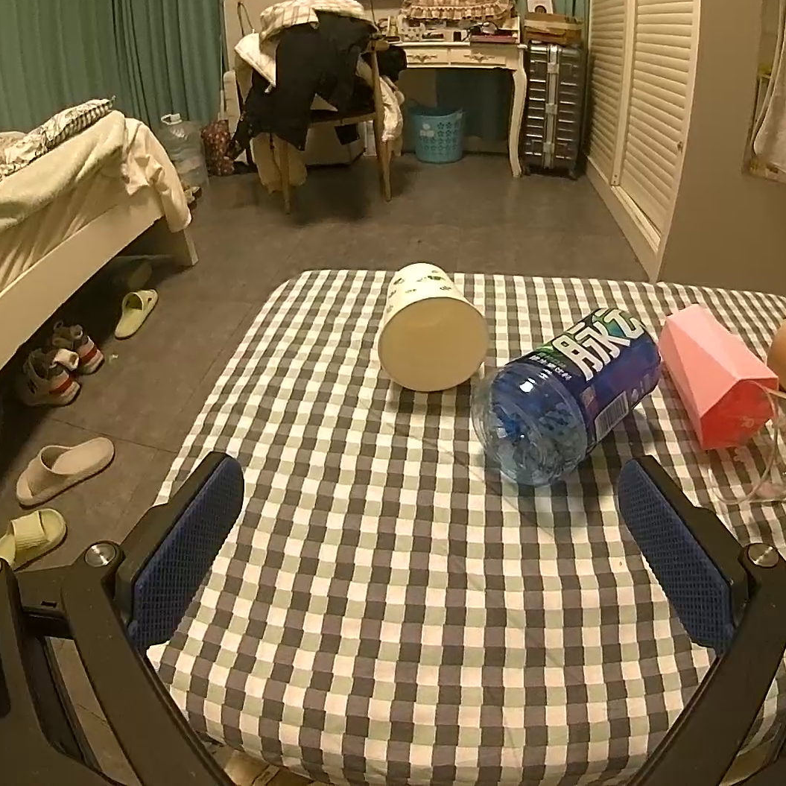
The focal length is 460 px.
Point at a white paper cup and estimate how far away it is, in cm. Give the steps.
Pixel: (429, 326)
Opposite edges: (381, 316), (489, 344)
Apparent size = √((489 - 381)² + (344 - 316)²) = 112 px
True size ≈ 7.3 cm
Depth = focal length · true size / apparent size = 460 · 7.3 / 112 = 30.0 cm
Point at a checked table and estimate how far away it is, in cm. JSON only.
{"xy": [416, 600], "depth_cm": 19.2}
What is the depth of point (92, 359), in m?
1.06
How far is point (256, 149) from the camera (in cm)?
189.1
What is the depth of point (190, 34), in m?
2.41
